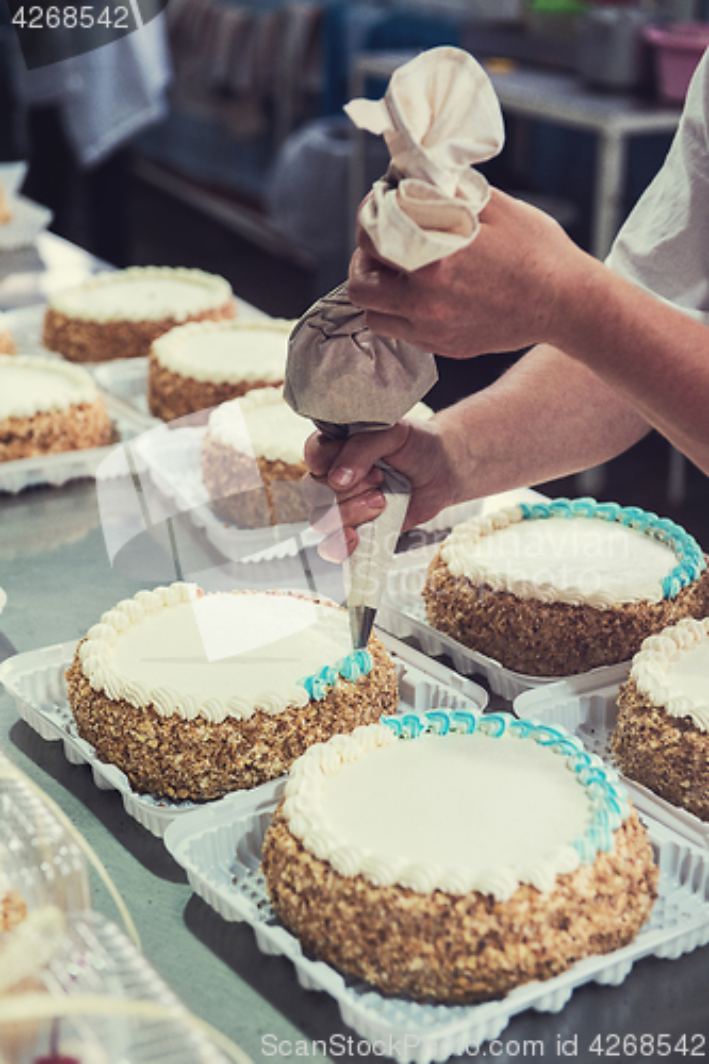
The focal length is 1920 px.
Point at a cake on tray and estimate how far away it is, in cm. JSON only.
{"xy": [458, 856], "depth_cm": 112.4}
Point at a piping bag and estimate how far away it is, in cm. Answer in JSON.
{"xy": [407, 239], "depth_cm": 109.2}
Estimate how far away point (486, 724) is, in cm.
124.3
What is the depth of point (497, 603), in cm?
143.3
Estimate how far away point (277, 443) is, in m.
1.650
